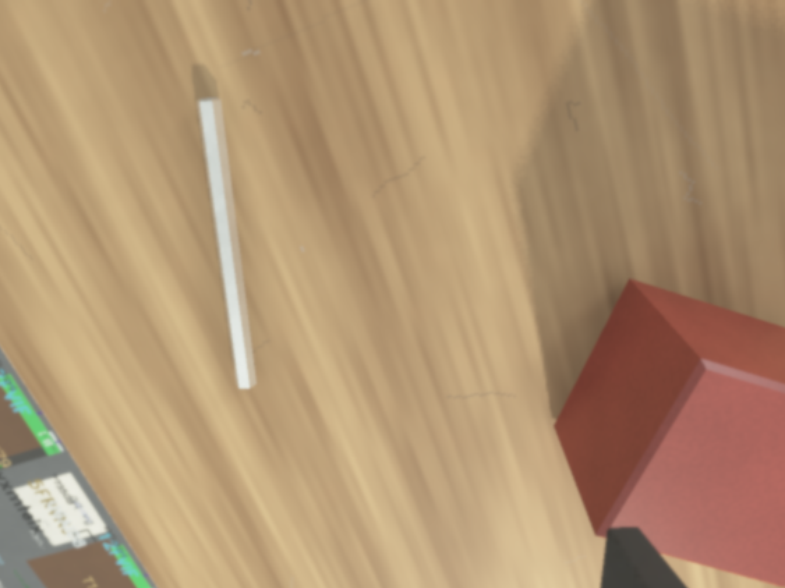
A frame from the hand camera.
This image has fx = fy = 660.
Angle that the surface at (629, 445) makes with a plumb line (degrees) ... 0 degrees
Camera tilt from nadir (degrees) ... 22 degrees
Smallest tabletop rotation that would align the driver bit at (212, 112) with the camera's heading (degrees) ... 3 degrees
